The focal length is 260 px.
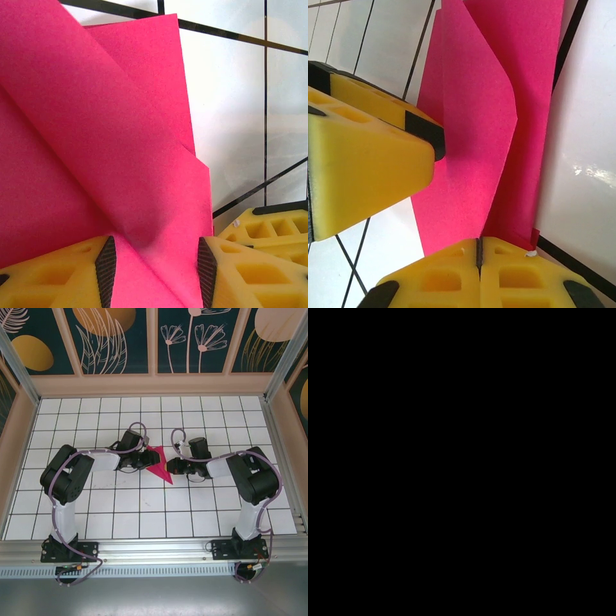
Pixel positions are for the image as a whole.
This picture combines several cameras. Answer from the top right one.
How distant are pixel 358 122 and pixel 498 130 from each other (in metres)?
0.050

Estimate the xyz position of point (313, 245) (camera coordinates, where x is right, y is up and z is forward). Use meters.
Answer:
(-0.146, -0.090, 0.262)

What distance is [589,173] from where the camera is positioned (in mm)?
80

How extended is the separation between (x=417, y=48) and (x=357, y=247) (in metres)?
0.143

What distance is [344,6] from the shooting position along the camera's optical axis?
0.942 feet

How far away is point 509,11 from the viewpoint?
0.351ft

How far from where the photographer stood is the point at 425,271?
0.070 metres

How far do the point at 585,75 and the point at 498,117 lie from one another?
0.033 meters

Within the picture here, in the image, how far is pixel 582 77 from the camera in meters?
0.085

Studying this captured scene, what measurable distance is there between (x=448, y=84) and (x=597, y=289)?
0.321 feet

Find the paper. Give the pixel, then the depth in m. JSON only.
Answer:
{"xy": [475, 127], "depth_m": 0.110}

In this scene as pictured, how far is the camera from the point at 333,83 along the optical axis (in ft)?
0.409

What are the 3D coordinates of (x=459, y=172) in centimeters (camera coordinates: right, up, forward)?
(-0.1, -0.8, 11.5)

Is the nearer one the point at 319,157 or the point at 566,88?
the point at 319,157

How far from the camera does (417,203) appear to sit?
139 millimetres

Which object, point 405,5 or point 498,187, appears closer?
point 498,187

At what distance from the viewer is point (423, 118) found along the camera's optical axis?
0.124 metres

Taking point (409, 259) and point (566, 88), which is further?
point (409, 259)
